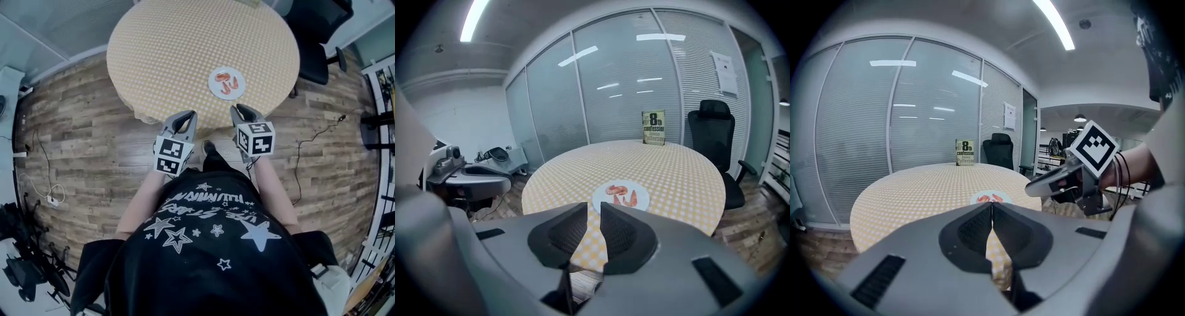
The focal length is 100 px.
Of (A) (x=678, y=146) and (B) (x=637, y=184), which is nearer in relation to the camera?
(B) (x=637, y=184)

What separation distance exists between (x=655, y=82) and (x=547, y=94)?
140.3cm

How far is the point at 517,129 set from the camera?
6.008 ft

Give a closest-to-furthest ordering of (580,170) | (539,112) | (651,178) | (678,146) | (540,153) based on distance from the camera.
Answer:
(651,178)
(580,170)
(678,146)
(539,112)
(540,153)

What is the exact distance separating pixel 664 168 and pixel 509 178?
47.5 cm

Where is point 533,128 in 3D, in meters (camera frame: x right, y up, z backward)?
(-1.105, 0.539, -1.580)

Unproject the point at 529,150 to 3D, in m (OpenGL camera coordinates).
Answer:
(-1.407, 0.163, -1.892)

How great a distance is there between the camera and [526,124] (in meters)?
1.63

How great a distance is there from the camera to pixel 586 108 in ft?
3.51

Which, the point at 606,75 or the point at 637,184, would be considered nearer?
the point at 637,184

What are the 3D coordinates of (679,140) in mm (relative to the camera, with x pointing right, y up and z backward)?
(906, 181, -782)

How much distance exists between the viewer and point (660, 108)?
2.495 ft

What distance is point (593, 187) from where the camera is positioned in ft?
1.04

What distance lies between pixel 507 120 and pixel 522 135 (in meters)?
0.69

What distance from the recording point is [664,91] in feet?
2.22

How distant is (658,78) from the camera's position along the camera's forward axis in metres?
0.65

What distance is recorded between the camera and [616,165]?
1.437 feet

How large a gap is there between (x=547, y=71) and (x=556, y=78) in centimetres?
26.7

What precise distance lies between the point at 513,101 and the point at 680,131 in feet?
9.74

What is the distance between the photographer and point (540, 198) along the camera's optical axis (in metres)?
0.29

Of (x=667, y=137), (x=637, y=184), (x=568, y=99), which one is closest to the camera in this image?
(x=637, y=184)

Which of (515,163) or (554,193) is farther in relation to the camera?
(515,163)

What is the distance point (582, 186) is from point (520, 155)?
2.32m
